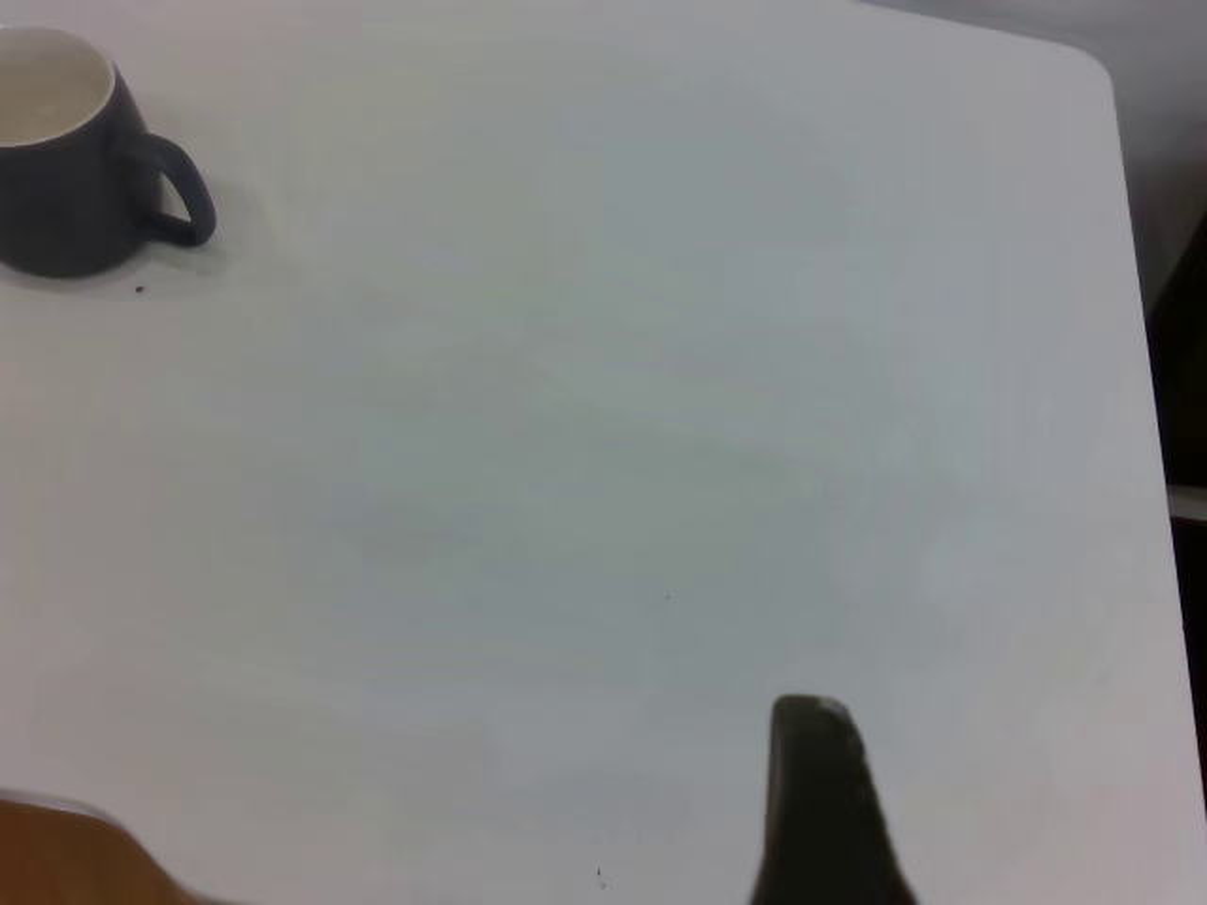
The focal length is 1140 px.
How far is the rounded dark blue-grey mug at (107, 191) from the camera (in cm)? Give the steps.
Real span ≈ 9.9 cm
Opposite edges: (107, 57), (107, 268)
Span in pixels = 268 - 57 = 211 px
Distance from the camera = focal length * real span / span in pixels = 1140 * 9.9 / 211 = 53.5 cm
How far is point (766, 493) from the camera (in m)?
0.546
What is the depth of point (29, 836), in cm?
43.6
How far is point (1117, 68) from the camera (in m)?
0.779
